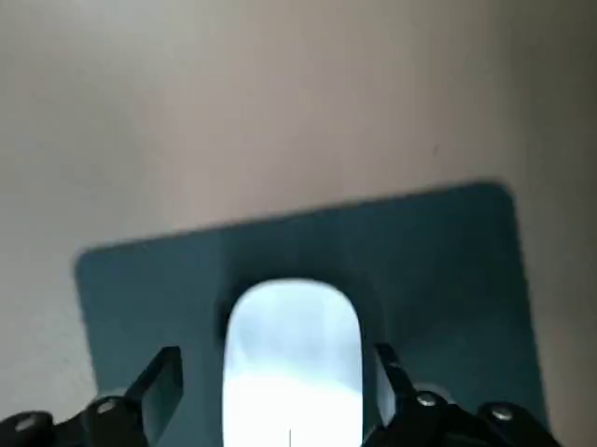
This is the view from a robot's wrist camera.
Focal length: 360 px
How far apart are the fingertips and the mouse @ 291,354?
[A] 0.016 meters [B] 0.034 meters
A
